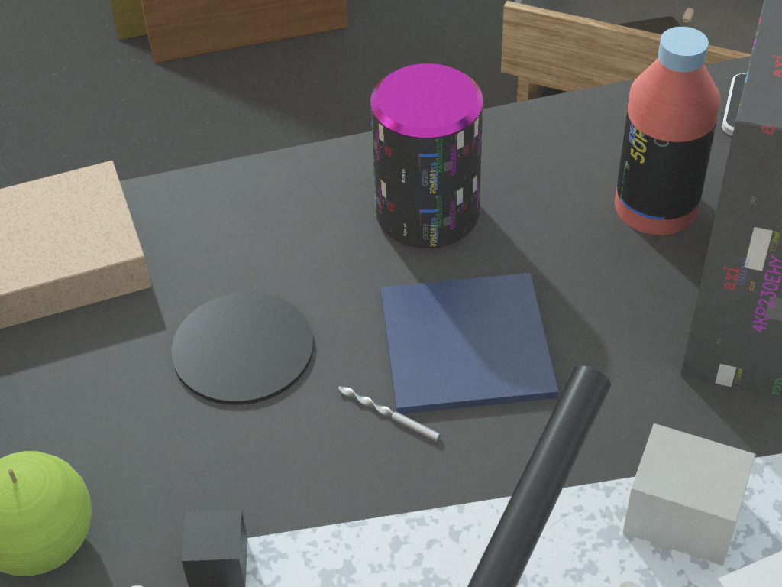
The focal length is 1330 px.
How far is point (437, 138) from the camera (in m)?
0.85
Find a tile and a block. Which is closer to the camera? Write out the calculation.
Tile: pixel (466, 343), depth ≈ 86.4 cm
Block: pixel (688, 494), depth ≈ 73.6 cm
Depths: 73.6 < 86.4
Closer: block
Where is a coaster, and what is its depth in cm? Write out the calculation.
Position in the image: (242, 348)
Endpoints: (172, 357), (312, 339)
Size in the image = √((312 - 172)² + (357 - 339)²) = 141 px
True size ≈ 9.2 cm
Depth = focal length · true size / size in the image = 1330 · 9.2 / 141 = 86.8 cm
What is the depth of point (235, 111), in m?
2.16
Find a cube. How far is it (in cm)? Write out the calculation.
Position in the image: (214, 549)
Endpoints: (182, 548), (247, 548)
Size in the image = 247 - 182 = 65 px
True size ≈ 3.6 cm
Depth = focal length · true size / size in the image = 1330 · 3.6 / 65 = 73.7 cm
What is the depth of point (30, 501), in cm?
72.6
